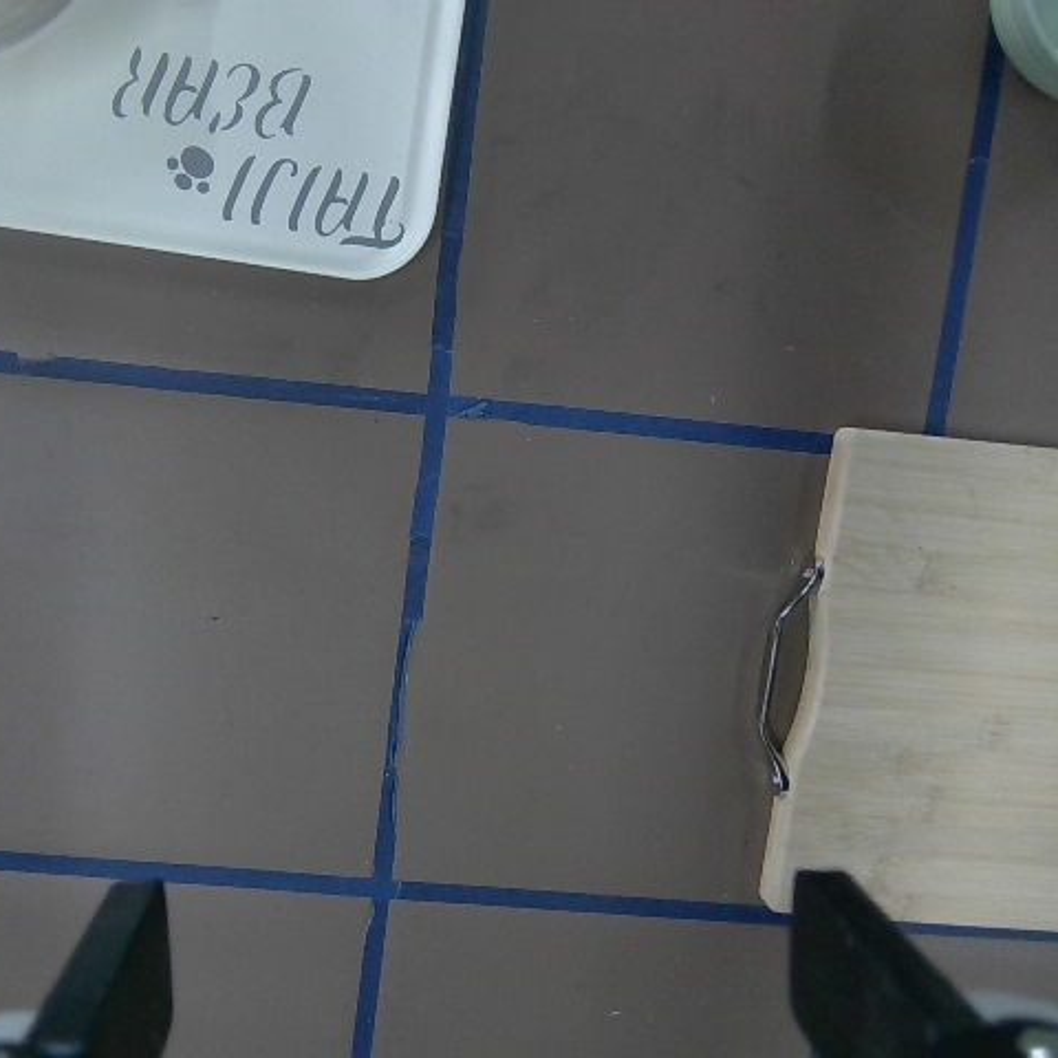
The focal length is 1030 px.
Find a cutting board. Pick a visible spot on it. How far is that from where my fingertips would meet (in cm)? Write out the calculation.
Where the fingertips would meet: at (472, 898), depth ≈ 16.0 cm
Cutting board: at (944, 739), depth ≈ 48.7 cm
Ahead = object depth - fingertip depth = 48.7 - 16.0 = 32.7 cm
Right of the fingertips ≈ 24.9 cm
Down from the fingertips ≈ 4.2 cm
Straight-line distance = √(ahead² + right² + down²) = √(32.7² + 24.9² + 4.2²) = 41.3 cm
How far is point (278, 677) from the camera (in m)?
0.484
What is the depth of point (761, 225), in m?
0.465
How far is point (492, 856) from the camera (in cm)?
50.3
